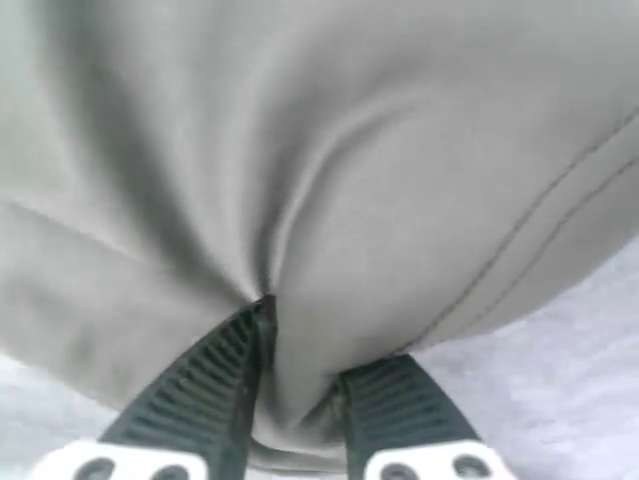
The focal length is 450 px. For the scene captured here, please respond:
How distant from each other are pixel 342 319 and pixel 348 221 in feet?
0.100

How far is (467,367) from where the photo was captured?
17.4 cm

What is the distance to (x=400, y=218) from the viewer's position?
137 millimetres

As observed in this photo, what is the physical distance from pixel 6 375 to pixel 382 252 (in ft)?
0.563

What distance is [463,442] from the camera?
93mm

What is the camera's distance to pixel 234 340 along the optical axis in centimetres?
13.0

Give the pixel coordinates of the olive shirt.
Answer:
(379, 180)

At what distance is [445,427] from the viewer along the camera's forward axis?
99 mm

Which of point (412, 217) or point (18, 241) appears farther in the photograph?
point (18, 241)

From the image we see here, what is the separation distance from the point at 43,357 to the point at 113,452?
13.6 cm

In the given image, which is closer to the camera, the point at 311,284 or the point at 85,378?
the point at 311,284

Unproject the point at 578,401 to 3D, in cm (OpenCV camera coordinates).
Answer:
(9.9, 6.4, 17.9)

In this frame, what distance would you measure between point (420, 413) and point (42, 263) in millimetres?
158

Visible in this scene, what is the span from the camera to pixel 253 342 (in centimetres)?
13.2

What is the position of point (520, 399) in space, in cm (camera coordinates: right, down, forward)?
(7.6, 6.3, 17.9)

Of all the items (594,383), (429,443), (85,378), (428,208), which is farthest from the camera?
(85,378)

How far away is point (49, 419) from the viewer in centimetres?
20.2

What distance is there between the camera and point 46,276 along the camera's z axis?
182mm
